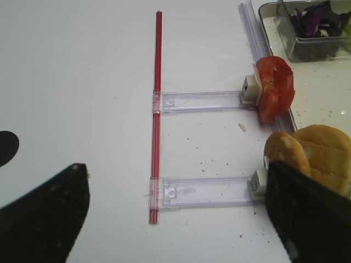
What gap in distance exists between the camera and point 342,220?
0.07 meters

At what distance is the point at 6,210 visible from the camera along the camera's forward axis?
0.08 meters

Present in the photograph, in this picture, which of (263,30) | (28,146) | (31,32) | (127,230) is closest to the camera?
(127,230)

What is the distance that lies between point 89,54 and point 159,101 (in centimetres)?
16.7

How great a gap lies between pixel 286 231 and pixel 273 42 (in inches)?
16.73

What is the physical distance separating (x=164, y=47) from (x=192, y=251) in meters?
0.33

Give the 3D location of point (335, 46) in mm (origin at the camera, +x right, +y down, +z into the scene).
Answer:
(246, -112, 419)

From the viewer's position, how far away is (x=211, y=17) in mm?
516

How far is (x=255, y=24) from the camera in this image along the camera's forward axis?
0.50m

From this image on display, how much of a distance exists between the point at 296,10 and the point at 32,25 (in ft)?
1.59

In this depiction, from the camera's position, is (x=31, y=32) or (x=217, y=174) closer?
(x=217, y=174)

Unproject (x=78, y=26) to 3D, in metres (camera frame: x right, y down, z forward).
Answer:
(-0.188, -0.179, 0.520)

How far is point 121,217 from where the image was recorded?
0.32 meters

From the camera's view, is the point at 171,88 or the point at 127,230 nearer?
the point at 127,230

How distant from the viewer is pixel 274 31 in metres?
0.48

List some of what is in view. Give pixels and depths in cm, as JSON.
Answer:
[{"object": "tomato slices", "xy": [274, 88], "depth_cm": 34.7}, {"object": "bun halves", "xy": [323, 154], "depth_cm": 26.6}]

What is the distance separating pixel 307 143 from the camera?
28.6 centimetres

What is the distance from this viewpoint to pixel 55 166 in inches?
14.15
